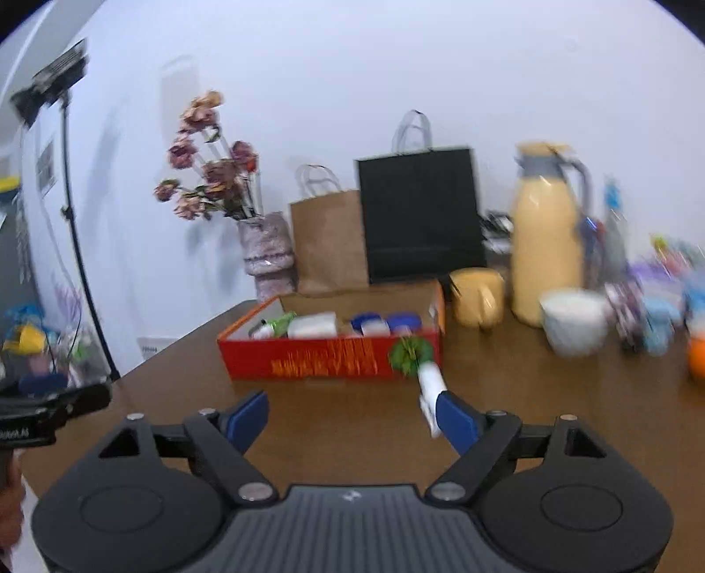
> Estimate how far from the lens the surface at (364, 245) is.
0.730 m
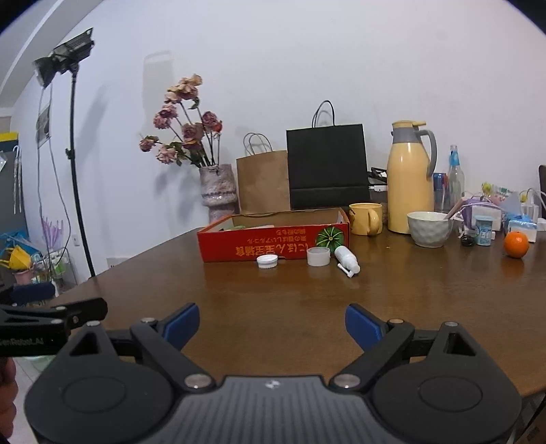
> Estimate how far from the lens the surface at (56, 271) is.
1.289 m
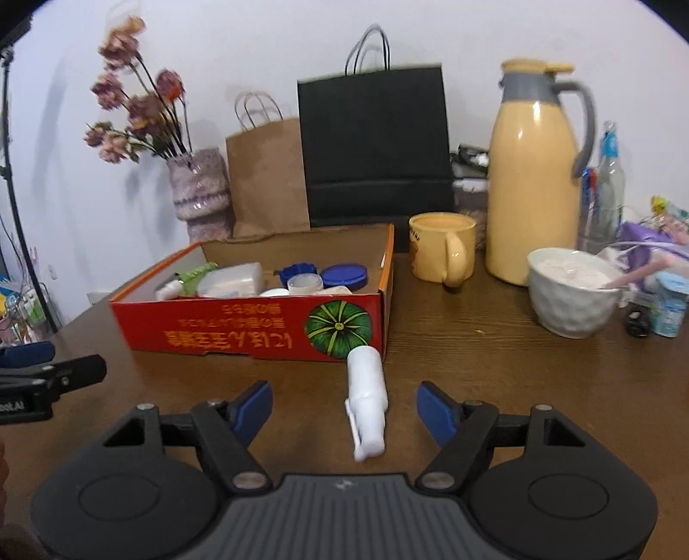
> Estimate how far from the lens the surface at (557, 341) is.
0.277 m
